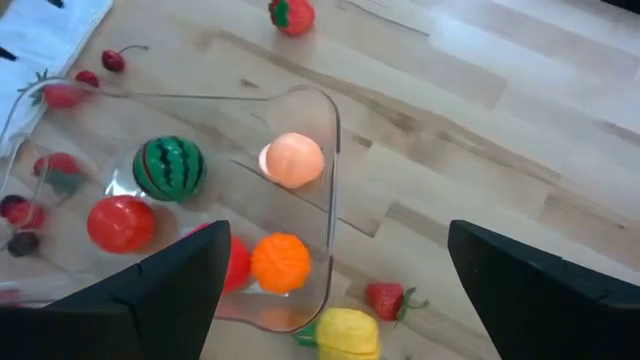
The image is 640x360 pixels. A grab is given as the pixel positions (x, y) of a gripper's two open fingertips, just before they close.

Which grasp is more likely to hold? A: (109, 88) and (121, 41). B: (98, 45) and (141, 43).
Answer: A

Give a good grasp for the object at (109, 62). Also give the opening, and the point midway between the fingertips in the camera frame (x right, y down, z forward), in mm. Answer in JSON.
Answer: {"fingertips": [[102, 77], [130, 52]], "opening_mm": 43, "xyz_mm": [-236, -132, 375]}

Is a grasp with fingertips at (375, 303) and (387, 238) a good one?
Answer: No

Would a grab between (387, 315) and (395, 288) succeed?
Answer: No

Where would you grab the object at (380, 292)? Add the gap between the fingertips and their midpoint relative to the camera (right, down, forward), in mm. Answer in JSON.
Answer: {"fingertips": [[388, 332], [393, 271]], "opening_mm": 52, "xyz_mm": [64, 109, 289]}

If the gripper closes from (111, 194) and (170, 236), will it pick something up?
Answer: Yes

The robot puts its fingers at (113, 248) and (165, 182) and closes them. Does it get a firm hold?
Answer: No

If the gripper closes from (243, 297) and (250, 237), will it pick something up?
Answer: Yes

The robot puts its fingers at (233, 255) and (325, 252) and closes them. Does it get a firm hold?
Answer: Yes

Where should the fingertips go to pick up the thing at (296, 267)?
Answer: [[273, 304], [281, 224]]

